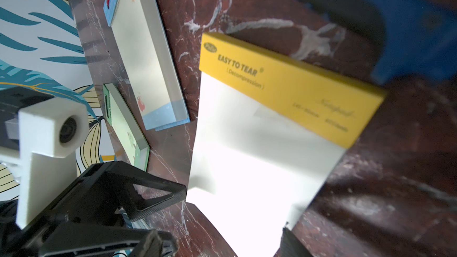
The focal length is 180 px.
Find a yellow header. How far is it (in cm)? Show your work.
Location: (237, 58)
Edge pixels: (201, 52), (368, 120)
Apparent span = √((368 - 201)² + (120 - 52)²) = 180 px
True span ≈ 8.8 cm
Depth = focal length · true span / apparent span = 180 · 8.8 / 180 = 8.8 cm
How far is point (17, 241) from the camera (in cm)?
11.5
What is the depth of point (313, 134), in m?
0.080
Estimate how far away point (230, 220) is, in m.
0.150
